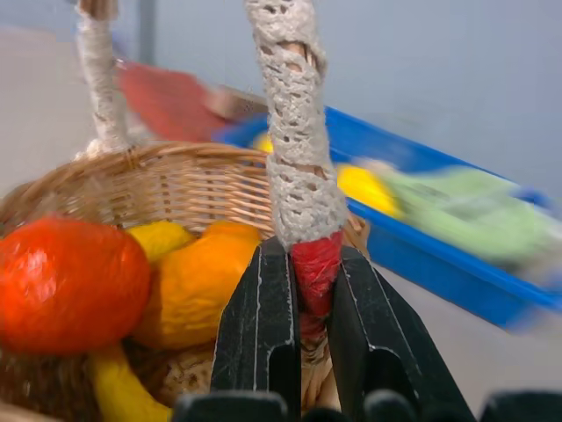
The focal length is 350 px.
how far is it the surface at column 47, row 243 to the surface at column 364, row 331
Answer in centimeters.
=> about 12.7 centimetres
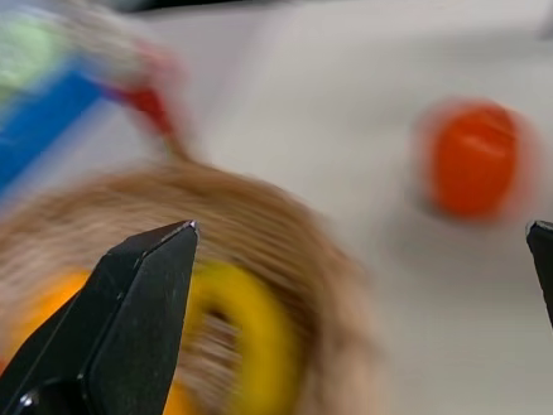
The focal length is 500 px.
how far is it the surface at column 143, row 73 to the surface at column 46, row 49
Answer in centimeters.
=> about 36.0 centimetres
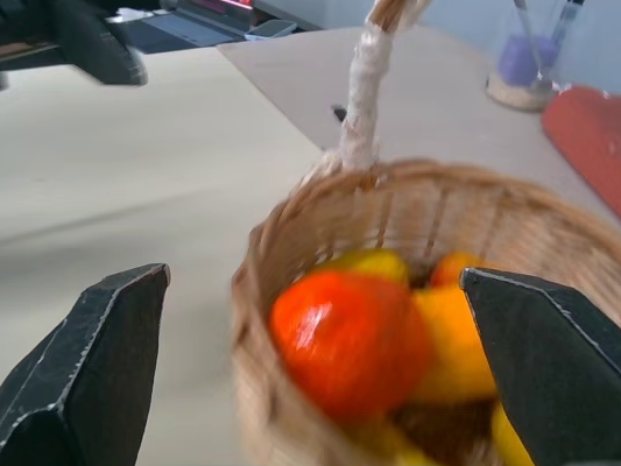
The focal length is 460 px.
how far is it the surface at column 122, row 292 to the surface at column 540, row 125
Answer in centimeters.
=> about 60.7 centimetres
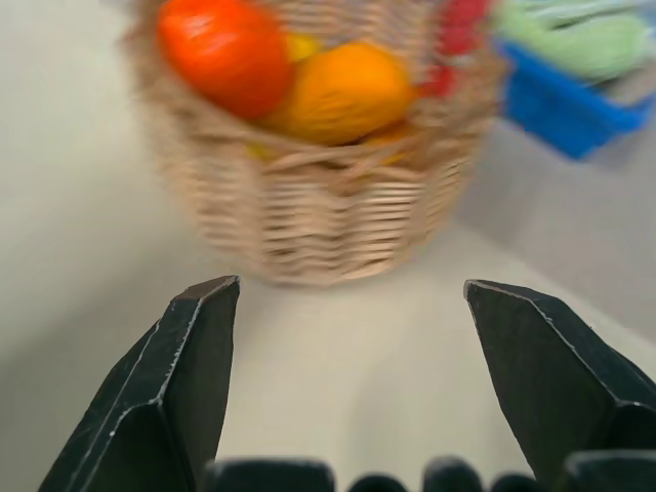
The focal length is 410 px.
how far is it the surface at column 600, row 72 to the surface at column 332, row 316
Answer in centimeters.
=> about 30.8 centimetres
